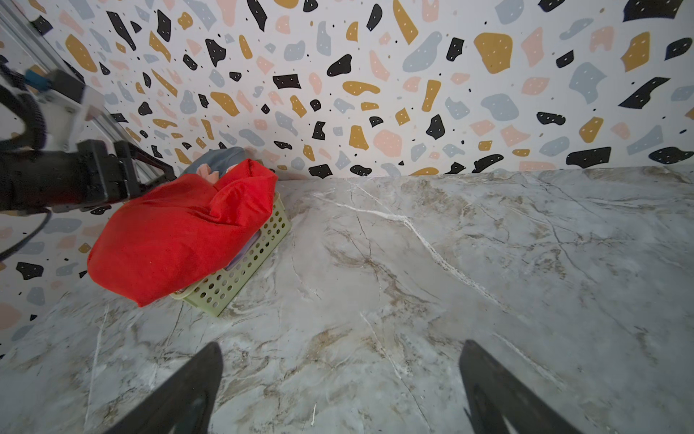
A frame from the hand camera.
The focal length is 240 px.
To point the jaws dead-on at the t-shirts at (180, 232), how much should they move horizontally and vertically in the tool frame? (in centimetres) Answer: left by 19.5 centimetres, down by 6.6 centimetres
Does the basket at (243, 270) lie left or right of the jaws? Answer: left
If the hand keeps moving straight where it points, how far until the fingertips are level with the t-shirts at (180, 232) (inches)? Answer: 7.8 inches
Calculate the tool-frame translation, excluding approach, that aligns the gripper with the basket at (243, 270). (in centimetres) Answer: left by 15.8 centimetres, down by 17.0 centimetres
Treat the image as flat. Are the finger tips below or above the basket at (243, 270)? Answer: below
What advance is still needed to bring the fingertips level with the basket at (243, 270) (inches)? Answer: 10.2 inches
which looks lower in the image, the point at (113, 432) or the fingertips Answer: the point at (113, 432)
